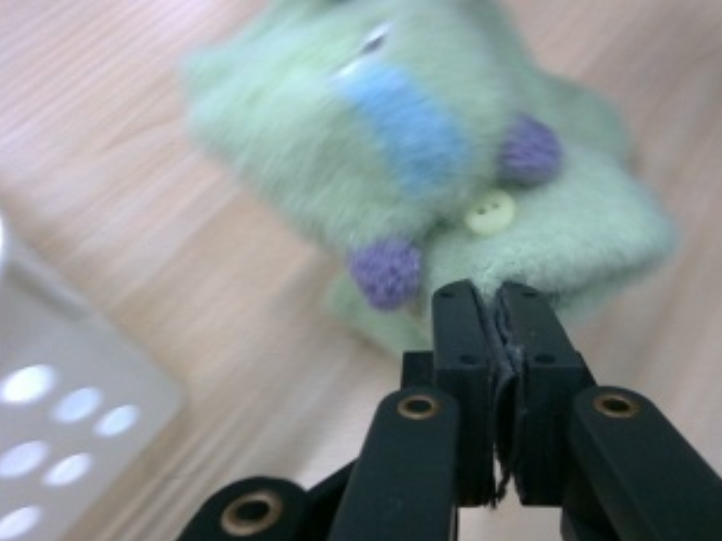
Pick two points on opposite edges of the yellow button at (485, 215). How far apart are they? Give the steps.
Real span ≈ 1.1 cm
Edge pixels: (467, 225), (514, 202)
Apparent span = √((514 - 467)² + (225 - 202)²) = 52 px
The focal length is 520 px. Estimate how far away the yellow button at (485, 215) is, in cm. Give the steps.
Distance = focal length × real span / apparent span = 520 × 1.1 / 52 = 11.0 cm
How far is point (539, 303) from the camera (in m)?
0.095
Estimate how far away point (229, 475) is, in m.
0.143
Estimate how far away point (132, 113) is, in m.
0.227
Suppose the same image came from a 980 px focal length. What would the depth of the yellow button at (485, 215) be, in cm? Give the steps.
Distance = focal length × real span / apparent span = 980 × 1.1 / 52 = 20.7 cm
